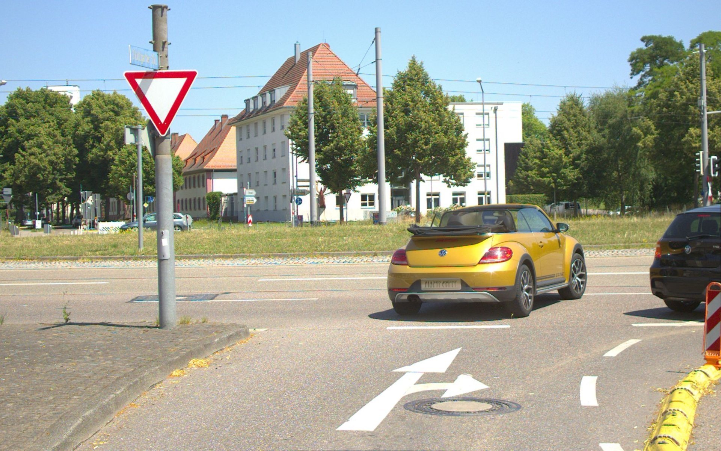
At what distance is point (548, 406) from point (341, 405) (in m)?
1.53

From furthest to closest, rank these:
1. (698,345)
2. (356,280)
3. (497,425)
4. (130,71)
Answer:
(356,280) > (130,71) > (698,345) > (497,425)

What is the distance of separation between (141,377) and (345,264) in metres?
17.5

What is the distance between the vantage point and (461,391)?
33.4 ft

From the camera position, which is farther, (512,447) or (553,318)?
(553,318)

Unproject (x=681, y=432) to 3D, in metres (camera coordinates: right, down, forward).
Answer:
(1.97, 1.28, 7.83)

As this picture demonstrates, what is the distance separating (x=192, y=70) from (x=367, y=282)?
8.76 meters

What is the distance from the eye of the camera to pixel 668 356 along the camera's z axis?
12.2 m

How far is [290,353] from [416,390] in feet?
10.2

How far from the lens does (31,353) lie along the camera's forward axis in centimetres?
1228

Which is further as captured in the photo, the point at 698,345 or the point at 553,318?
the point at 553,318

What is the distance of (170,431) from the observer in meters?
8.55

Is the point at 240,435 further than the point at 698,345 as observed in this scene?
No

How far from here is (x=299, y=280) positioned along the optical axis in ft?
77.3

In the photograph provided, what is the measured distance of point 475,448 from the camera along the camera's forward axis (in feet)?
26.2

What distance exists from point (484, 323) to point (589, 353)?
3.32 metres

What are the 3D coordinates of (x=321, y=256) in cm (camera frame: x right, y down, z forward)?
(-84, 80, 2964)

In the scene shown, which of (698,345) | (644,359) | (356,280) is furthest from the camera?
(356,280)

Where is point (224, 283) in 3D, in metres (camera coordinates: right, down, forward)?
(-2.41, 1.12, 23.27)

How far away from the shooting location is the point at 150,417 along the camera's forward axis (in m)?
9.11

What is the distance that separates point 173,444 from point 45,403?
4.52 ft

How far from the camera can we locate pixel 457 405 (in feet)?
31.3

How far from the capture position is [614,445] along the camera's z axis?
7969 millimetres
